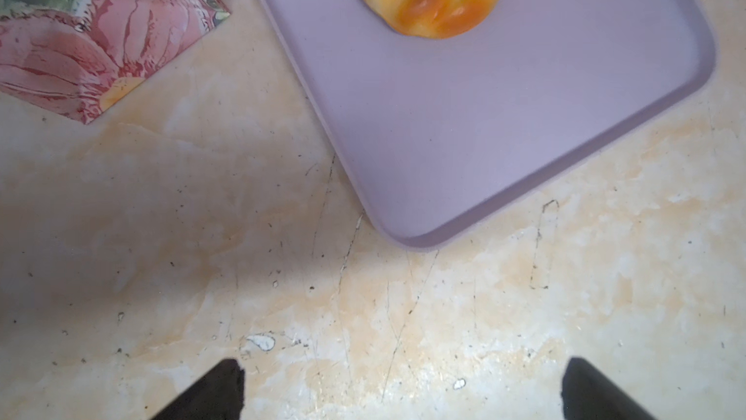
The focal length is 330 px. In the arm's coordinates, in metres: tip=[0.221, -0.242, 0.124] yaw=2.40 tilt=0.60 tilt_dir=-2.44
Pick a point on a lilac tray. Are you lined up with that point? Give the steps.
Lilac tray: pixel (458, 120)
Where the gripper would land if lowered vertically: (383, 302)
Offset right in the picture: about 0.049 m
Offset up in the picture: about 0.110 m
Picture right, in the arm's axes = (cos(yaw), sin(yaw)) = (cos(2.40), sin(2.40)) = (-0.737, 0.675)
Picture up, in the arm's axes = (-sin(yaw), cos(yaw)) = (-0.675, -0.737)
Move = offset right * picture right + offset up * picture up = 0.049 * (-0.737, 0.675) + 0.110 * (-0.675, -0.737) = (-0.110, -0.048) m
Goal = tip + move = (0.221, -0.242) + (-0.110, -0.048) = (0.111, -0.290) m
Length of the move = sqrt((-0.110)^2 + (-0.048)^2) = 0.120 m
Lined up (within 0.02 m)? 0.120 >= 0.02, so no
